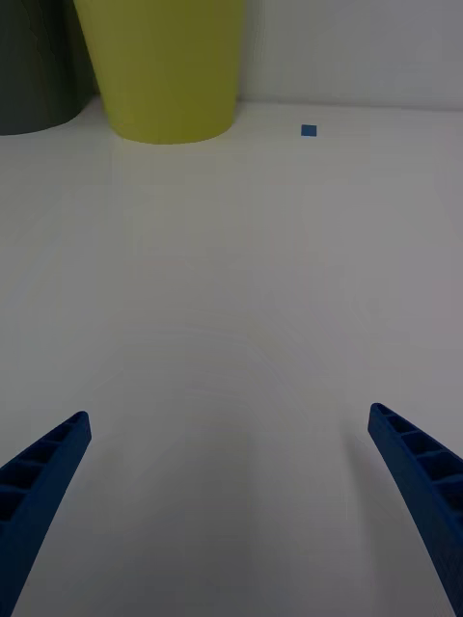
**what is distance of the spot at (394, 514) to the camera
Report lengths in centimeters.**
~15.5 cm

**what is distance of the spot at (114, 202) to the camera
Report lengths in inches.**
~13.2 in

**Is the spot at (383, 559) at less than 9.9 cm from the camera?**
no

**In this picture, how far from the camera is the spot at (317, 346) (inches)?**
~8.6 in

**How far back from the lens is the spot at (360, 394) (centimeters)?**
~19.6 cm

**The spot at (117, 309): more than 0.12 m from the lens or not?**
yes

